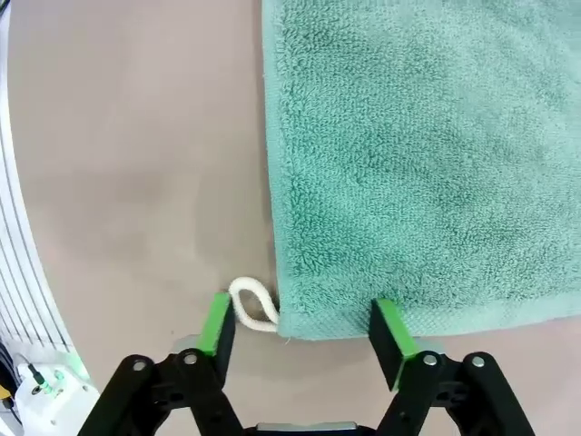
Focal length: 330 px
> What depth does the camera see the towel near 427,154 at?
0.121 m
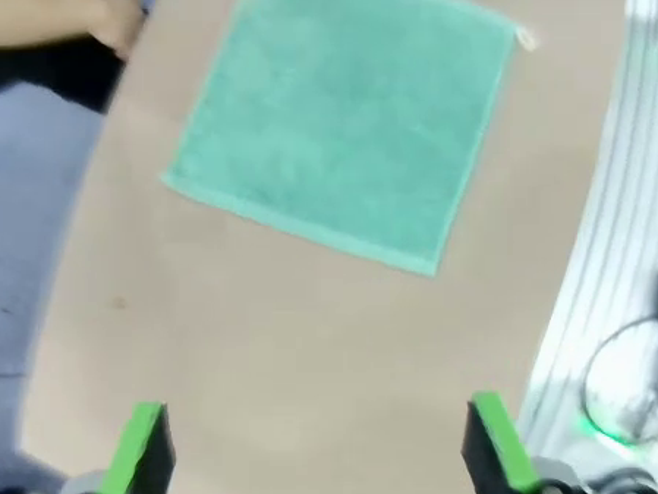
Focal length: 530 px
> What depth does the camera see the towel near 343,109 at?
0.611 m
